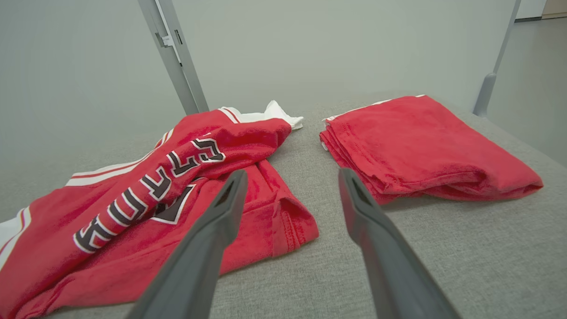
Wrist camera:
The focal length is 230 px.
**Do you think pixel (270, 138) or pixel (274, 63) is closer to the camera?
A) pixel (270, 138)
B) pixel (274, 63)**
A

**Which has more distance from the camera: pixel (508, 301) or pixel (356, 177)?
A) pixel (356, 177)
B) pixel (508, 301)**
B

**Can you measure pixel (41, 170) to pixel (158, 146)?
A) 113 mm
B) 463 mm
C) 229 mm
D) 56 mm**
C

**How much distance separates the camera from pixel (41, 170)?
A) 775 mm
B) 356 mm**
B

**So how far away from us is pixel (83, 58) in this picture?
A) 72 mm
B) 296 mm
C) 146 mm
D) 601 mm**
D

